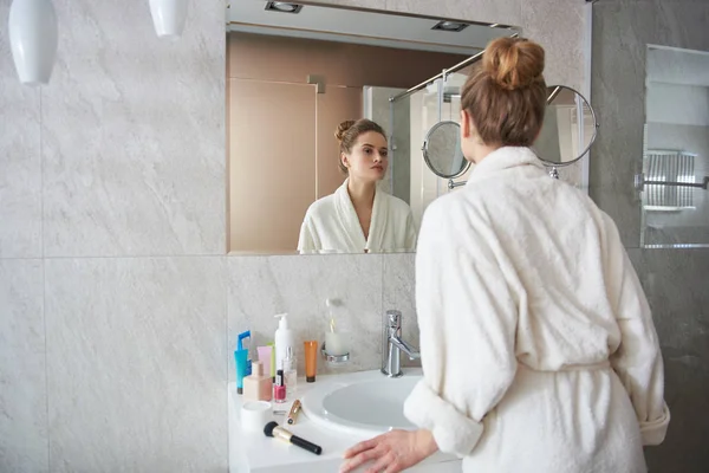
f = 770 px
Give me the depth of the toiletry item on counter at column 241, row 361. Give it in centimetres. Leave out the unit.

200

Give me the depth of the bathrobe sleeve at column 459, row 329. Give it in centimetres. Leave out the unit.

144

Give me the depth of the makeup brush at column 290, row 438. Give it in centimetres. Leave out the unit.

170

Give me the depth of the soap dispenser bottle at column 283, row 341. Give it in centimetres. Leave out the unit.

202

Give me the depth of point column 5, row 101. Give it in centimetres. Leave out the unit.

188

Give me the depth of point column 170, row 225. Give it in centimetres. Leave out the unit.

201

